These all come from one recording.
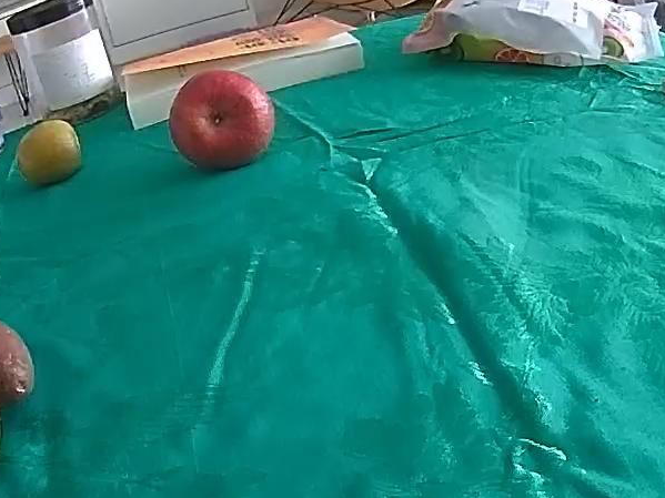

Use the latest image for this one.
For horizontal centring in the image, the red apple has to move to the right.
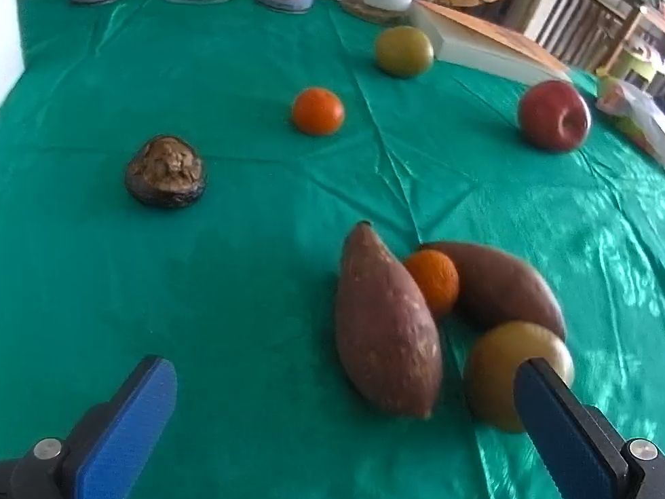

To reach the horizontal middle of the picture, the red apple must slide left.
